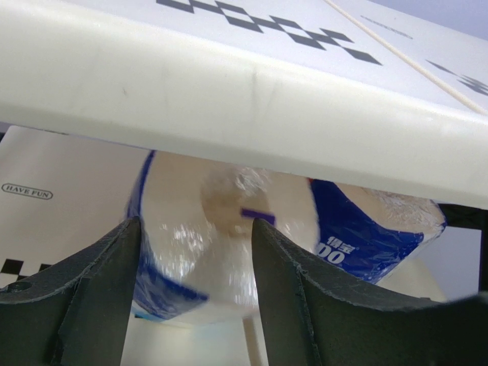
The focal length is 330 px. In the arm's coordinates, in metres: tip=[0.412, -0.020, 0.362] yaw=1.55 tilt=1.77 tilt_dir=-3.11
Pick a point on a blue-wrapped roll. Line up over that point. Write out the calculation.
Blue-wrapped roll: at (226, 251)
Spot straight below the gripper: (144, 349)
Offset right in the picture: about 0.014 m
Offset up in the picture: about -0.010 m (as if seen from straight overhead; perspective puts the point's pixel above the landing spot)
Picture right, in the arm's axes = (cos(yaw), sin(yaw)) = (cos(1.55), sin(1.55)) = (0.021, 1.000)
Picture up, in the arm's axes = (-sin(yaw), cos(yaw)) = (-1.000, 0.021)
Move = offset right * picture right + offset up * picture up = 0.014 * (0.021, 1.000) + (-0.010) * (-1.000, 0.021) = (0.010, 0.014) m
Goal = tip + move = (0.412, -0.020) + (0.010, 0.014) = (0.422, -0.006) m
Distance to move = sqrt(0.010^2 + 0.014^2) = 0.017 m
Already lined up (within 0.02 m)? 0.017 < 0.02, so yes
